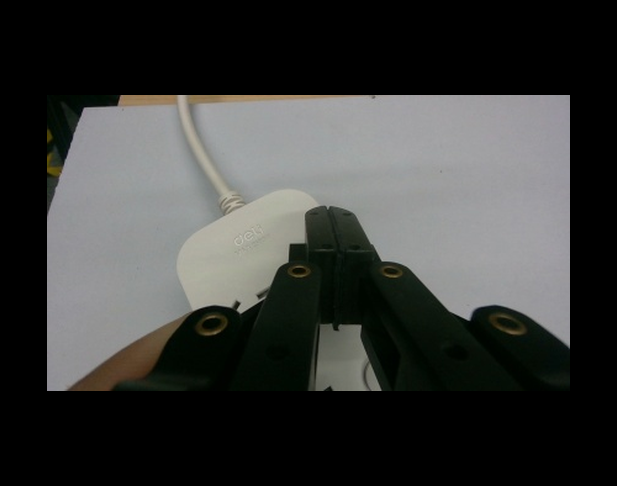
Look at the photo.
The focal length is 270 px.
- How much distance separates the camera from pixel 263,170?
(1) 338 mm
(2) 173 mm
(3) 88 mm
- 2
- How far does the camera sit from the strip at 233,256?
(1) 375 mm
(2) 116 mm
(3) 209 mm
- 2
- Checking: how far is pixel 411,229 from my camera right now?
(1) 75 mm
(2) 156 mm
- 2
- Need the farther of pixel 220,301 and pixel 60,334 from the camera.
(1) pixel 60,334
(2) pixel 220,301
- 1
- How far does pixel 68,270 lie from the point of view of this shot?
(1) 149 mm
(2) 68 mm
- 1
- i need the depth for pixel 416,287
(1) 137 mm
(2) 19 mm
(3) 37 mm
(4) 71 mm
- 4
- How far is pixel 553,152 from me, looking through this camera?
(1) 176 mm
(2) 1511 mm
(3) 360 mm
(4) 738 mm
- 1
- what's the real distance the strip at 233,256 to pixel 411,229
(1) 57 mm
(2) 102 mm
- 2
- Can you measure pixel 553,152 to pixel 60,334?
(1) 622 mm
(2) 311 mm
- 2
